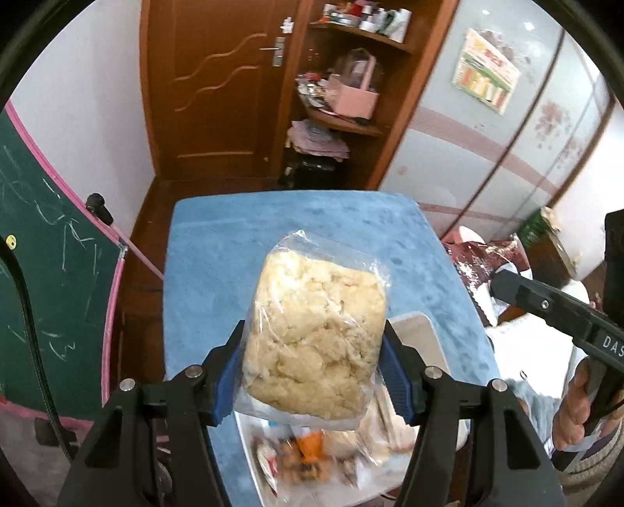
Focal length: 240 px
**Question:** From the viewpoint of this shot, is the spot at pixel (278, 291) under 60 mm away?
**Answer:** no

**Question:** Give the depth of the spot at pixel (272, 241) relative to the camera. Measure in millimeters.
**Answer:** roughly 488 mm

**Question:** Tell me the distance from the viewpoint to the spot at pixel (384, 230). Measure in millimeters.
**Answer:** roughly 575 mm

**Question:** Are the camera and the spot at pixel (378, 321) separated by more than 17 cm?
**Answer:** no

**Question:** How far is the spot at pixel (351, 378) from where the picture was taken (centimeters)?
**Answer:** roughly 8.8 cm

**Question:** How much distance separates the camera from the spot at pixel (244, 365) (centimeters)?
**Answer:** roughly 8.6 cm

